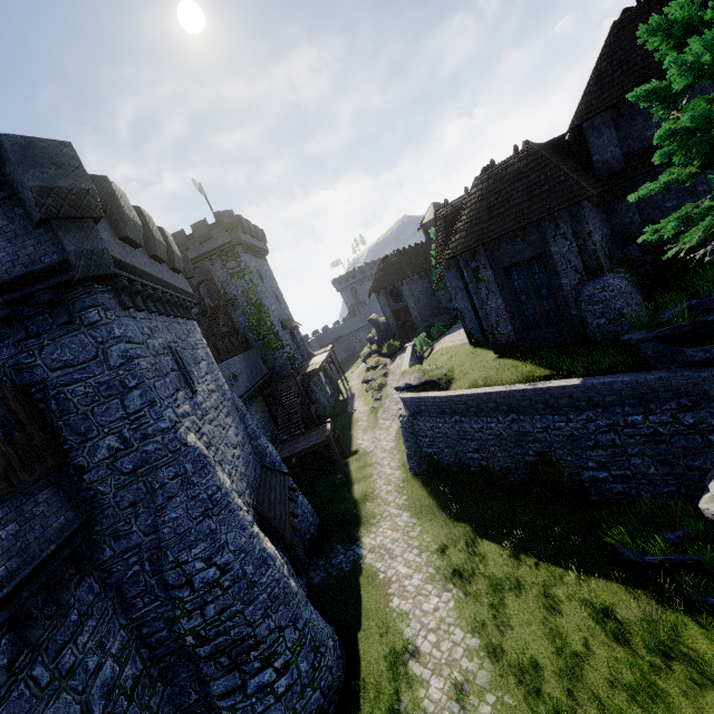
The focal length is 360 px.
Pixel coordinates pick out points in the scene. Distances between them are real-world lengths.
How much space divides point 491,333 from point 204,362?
1469 centimetres

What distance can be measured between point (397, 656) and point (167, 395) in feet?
34.6

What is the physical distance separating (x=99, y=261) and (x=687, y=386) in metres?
16.8

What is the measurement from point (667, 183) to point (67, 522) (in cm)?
1713

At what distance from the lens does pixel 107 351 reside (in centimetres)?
924

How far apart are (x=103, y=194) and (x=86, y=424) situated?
667 cm

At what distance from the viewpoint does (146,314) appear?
38.4ft

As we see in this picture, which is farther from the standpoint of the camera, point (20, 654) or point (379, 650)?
point (379, 650)

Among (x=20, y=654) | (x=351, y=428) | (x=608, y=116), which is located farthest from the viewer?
(x=351, y=428)

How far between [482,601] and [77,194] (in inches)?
653

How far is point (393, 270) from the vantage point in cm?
4159

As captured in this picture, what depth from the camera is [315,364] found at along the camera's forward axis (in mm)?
36531

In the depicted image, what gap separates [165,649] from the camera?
1000 centimetres

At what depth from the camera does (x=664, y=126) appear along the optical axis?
8.58 metres

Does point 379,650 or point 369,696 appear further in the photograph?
point 379,650

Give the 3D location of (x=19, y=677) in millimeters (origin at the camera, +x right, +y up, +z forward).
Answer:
(-6215, -5907, 6574)

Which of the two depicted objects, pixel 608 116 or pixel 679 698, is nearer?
pixel 679 698

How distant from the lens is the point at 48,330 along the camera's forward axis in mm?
8938

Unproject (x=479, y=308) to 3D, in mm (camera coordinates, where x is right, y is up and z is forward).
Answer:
(6598, 2621, 19281)

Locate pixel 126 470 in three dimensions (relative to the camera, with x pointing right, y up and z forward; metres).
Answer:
(-6.14, -3.02, 9.51)

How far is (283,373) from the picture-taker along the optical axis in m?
37.1

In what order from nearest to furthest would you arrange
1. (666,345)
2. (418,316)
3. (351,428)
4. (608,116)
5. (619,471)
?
(666,345), (619,471), (608,116), (351,428), (418,316)

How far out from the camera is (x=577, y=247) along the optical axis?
49.2 feet
